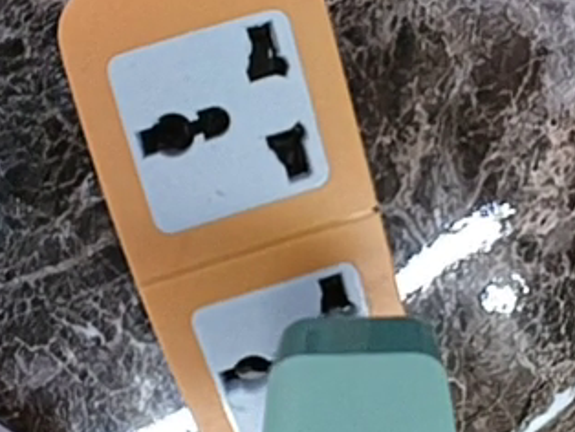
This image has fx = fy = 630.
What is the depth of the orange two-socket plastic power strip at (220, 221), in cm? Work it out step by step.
Actual span ≈ 4.8 cm
Edges: (124, 249), (371, 178)
Apparent span = √((371 − 124)² + (249 − 178)²) = 257 px
Distance from the camera = focal length × actual span / apparent span = 630 × 4.8 / 257 = 11.8 cm
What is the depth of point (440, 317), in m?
0.162
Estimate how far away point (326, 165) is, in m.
0.117
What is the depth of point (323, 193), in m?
0.118
